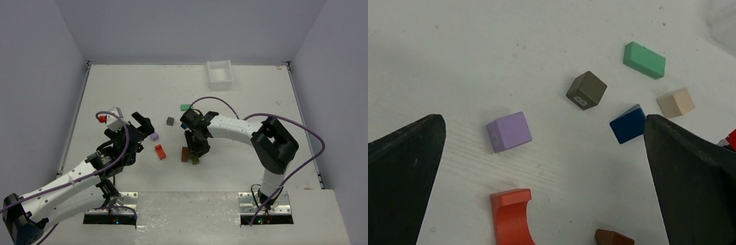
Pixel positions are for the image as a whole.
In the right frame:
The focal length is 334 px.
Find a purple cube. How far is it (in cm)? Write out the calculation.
Pixel: (509, 132)
Endpoints: (489, 138), (528, 125)
Size in pixels = sqrt((528 - 489)**2 + (138 - 125)**2) = 41 px
Physical size ~ 4.0 cm
Distance from the camera = focal length * physical size / size in pixels = 334 * 4.0 / 41 = 32.6 cm
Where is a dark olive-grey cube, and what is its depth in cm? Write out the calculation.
Pixel: (586, 90)
Endpoints: (576, 104), (597, 77)
Size in pixels = sqrt((597 - 576)**2 + (104 - 77)**2) = 34 px
Physical size ~ 3.8 cm
Distance from the camera = focal length * physical size / size in pixels = 334 * 3.8 / 34 = 37.3 cm
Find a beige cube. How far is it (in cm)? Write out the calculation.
Pixel: (675, 102)
Endpoints: (660, 110), (691, 97)
Size in pixels = sqrt((691 - 660)**2 + (110 - 97)**2) = 34 px
Physical size ~ 4.2 cm
Distance from the camera = focal length * physical size / size in pixels = 334 * 4.2 / 34 = 41.3 cm
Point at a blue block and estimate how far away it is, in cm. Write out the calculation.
Pixel: (628, 124)
Endpoints: (623, 112), (636, 137)
Size in pixels = sqrt((636 - 623)**2 + (137 - 112)**2) = 28 px
Physical size ~ 3.2 cm
Distance from the camera = focal length * physical size / size in pixels = 334 * 3.2 / 28 = 38.2 cm
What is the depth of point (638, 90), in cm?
43.4
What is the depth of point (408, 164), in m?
0.12
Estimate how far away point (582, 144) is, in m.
0.37
